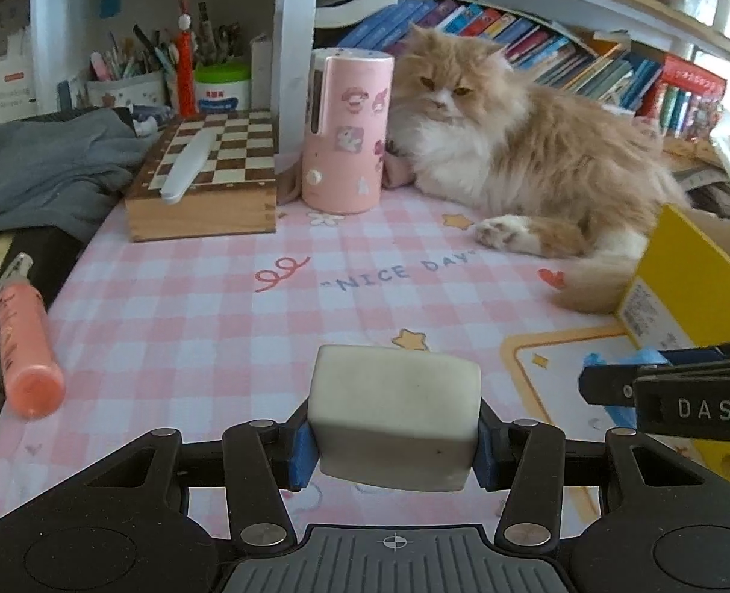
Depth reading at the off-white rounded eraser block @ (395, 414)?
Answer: 11.8 cm
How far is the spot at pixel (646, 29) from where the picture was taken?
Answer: 71.2 cm
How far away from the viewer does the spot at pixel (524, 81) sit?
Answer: 49.5 cm
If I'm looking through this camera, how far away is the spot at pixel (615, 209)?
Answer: 40.3 cm
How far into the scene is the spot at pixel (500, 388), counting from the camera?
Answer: 29.0 cm
